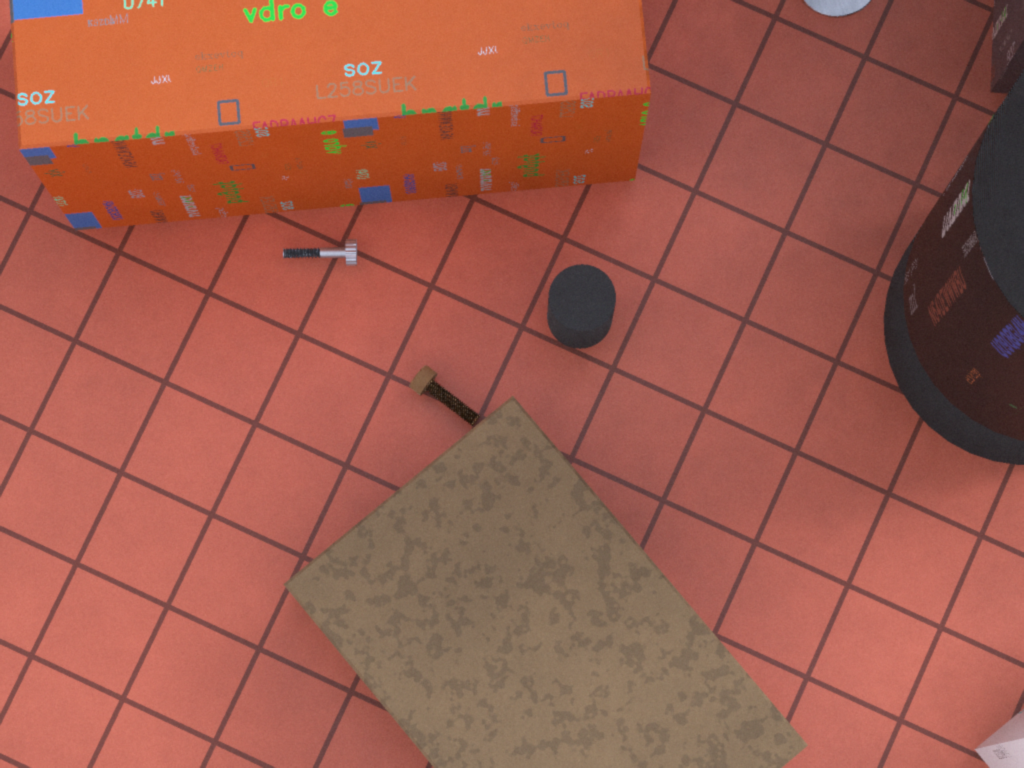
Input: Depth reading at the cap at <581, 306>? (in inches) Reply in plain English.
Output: Looks like 29.2 inches.
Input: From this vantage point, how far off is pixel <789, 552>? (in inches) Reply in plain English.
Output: Depth: 29.8 inches.
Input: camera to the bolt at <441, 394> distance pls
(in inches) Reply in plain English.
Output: The camera is 29.9 inches from the bolt at <441, 394>.
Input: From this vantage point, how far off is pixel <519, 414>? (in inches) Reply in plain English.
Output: 28.6 inches.
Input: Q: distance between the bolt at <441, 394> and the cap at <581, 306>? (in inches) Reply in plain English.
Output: They're about 1.9 inches apart.
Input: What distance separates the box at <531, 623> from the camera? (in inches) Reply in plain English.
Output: Roughly 28.3 inches.
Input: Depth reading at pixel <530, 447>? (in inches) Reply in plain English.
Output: Approximately 28.6 inches.
